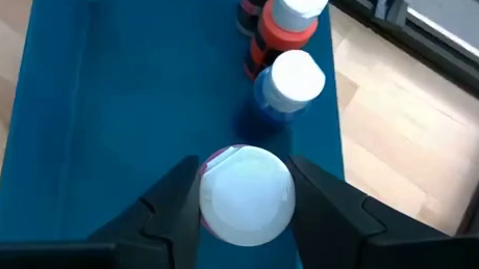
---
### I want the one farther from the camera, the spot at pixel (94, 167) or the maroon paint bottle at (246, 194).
The spot at pixel (94, 167)

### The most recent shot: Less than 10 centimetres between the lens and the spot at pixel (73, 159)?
Nope

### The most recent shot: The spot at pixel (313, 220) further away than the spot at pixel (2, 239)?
Nope

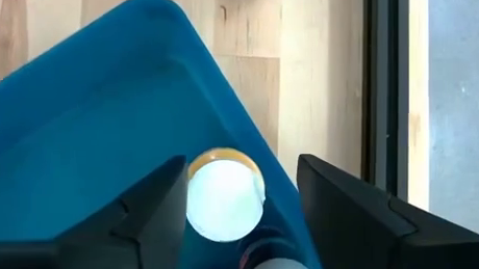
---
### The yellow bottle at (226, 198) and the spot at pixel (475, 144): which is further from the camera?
The spot at pixel (475, 144)

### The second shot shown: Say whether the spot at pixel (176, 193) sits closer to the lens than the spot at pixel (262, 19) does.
Yep

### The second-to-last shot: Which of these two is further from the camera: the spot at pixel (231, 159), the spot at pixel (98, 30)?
The spot at pixel (98, 30)

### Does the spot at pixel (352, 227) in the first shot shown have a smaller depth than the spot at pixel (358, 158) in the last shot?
Yep

